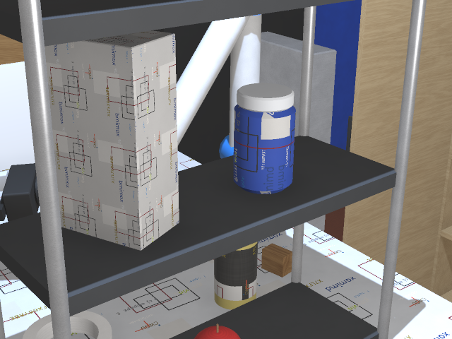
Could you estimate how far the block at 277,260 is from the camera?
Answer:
103.8 cm, roughly.
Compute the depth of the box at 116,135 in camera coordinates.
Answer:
59.9 cm or so.
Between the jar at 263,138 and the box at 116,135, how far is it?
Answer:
About 17.5 cm.
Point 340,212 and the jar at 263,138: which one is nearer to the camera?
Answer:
That's the jar at 263,138.
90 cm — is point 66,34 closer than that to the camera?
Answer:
Yes
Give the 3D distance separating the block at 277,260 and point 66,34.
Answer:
Around 62.1 cm, point to point.
